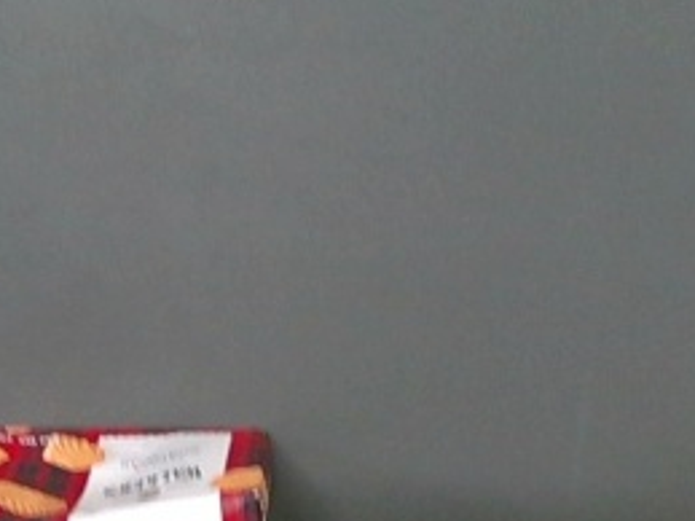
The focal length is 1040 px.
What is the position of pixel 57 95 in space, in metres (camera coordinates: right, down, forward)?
(-0.154, -0.086, 0.555)

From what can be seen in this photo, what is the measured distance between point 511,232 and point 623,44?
0.368 feet

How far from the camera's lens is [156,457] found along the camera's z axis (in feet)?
1.75

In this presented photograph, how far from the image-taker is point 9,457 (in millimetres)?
538

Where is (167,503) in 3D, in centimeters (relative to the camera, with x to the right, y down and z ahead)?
(-8.5, 11.4, 47.7)

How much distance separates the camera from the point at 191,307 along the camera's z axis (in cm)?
57.0

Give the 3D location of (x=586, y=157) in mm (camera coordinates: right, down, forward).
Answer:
(126, -53, 574)

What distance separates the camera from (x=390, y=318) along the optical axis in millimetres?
576

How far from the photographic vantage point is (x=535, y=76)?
568mm

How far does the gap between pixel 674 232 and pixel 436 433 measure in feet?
0.56

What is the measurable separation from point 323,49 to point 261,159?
0.07 m

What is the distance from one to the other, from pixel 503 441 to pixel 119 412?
21.7cm

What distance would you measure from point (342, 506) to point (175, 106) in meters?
0.24

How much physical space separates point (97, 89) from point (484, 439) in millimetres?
284

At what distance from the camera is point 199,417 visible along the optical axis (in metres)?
0.58

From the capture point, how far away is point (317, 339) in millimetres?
575

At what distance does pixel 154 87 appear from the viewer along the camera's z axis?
0.56m

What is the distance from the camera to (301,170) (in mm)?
566
